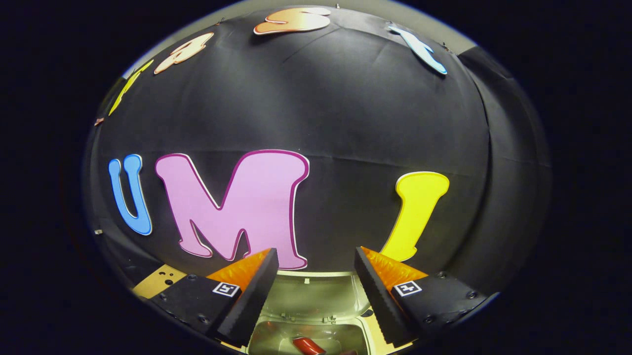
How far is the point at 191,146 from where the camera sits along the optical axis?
0.721ft

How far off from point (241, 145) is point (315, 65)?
0.215m

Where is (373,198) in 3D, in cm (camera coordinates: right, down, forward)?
(10.2, 3.5, 27.3)

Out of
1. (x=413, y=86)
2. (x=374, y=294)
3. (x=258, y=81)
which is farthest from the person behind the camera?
(x=413, y=86)

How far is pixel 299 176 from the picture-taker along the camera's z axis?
9.94 inches

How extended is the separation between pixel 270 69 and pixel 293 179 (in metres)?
0.239

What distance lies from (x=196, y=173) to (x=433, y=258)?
690 millimetres

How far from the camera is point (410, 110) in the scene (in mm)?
241

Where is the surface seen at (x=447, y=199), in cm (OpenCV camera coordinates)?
(32.3, 5.0, 29.2)

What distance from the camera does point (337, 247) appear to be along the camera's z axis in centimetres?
29.9

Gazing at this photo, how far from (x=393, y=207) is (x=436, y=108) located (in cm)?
28.1

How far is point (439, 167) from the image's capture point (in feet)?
0.885

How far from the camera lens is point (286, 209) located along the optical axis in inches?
10.43

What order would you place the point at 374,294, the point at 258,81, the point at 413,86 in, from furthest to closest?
the point at 413,86
the point at 258,81
the point at 374,294

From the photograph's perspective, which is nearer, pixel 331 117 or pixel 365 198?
pixel 331 117

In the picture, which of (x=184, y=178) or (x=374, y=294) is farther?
(x=184, y=178)

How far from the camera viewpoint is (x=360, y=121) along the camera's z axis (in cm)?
24.0

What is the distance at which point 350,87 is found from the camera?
22.6 centimetres

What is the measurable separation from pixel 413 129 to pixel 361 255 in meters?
0.270

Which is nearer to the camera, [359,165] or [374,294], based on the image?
[374,294]

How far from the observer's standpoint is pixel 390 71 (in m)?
0.224

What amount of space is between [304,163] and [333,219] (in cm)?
12.4

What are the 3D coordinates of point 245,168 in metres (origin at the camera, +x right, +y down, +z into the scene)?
(-0.118, -0.025, 0.241)
